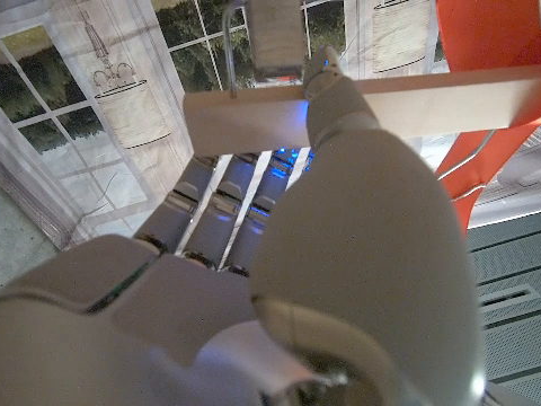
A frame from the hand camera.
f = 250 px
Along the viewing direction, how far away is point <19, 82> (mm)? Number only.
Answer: 470
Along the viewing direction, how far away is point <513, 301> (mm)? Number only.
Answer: 1387
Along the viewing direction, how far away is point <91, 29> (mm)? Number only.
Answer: 444
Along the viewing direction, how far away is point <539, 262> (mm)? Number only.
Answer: 1541
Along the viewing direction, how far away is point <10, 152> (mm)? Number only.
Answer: 533
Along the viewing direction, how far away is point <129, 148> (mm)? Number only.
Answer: 563
